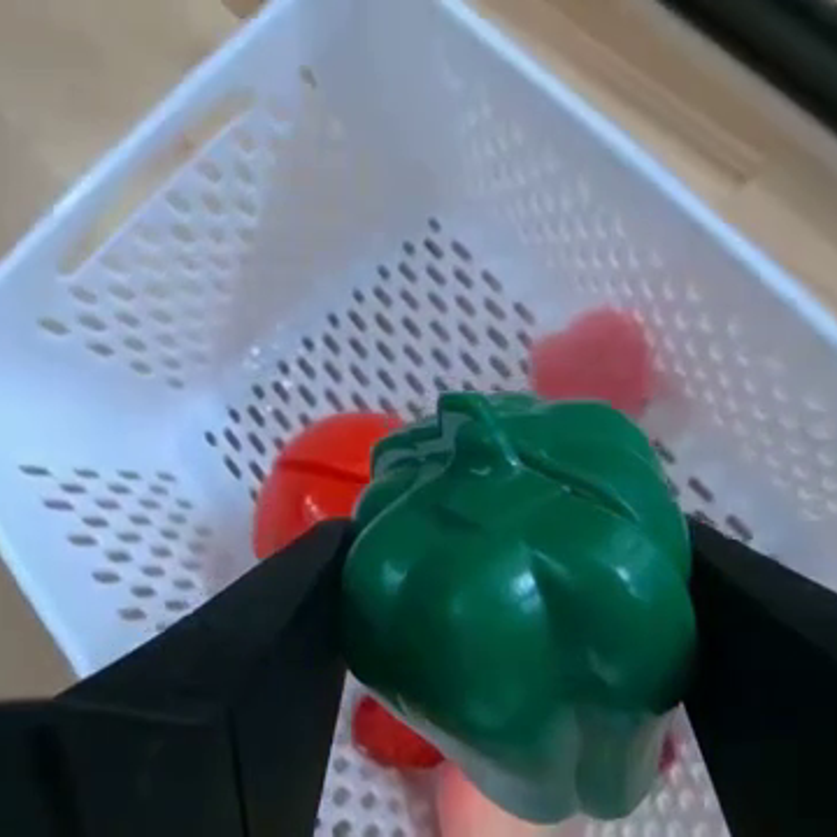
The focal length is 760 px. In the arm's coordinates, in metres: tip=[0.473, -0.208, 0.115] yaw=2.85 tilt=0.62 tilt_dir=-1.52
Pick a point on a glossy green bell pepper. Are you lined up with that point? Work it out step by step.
Glossy green bell pepper: pixel (519, 594)
Going straight down, the gripper lands at: (515, 546)
Offset right in the picture ≈ 0.005 m
Offset up in the picture ≈ -0.006 m
Picture right, in the arm's axes = (cos(yaw), sin(yaw)) = (cos(2.85), sin(2.85)) = (-0.958, 0.287)
Picture up, in the arm's axes = (-sin(yaw), cos(yaw)) = (-0.287, -0.958)
Move = offset right · picture right + offset up · picture up = 0.005 · (-0.958, 0.287) + (-0.006) · (-0.287, -0.958) = (-0.003, 0.007) m
Goal = tip + move = (0.473, -0.208) + (-0.003, 0.007) = (0.470, -0.201) m
Distance to move = √((-0.003)² + 0.007²) = 0.008 m
Lined up (within 0.02 m)? 0.008 < 0.02, so yes
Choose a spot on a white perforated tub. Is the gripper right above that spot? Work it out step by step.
White perforated tub: pixel (147, 315)
Going straight down, the gripper lands at: (515, 546)
Offset right in the picture ≈ -0.108 m
Offset up in the picture ≈ 0.067 m
Picture right, in the arm's axes = (cos(yaw), sin(yaw)) = (cos(2.85), sin(2.85)) = (-0.958, 0.287)
Picture up, in the arm's axes = (-sin(yaw), cos(yaw)) = (-0.287, -0.958)
Move = offset right · picture right + offset up · picture up = -0.108 · (-0.958, 0.287) + 0.067 · (-0.287, -0.958) = (0.084, -0.095) m
Goal = tip + move = (0.473, -0.208) + (0.084, -0.095) = (0.557, -0.303) m
Distance to move = √(0.084² + (-0.095)²) = 0.127 m
Lined up (within 0.02 m)? 0.127 ≥ 0.02, so no
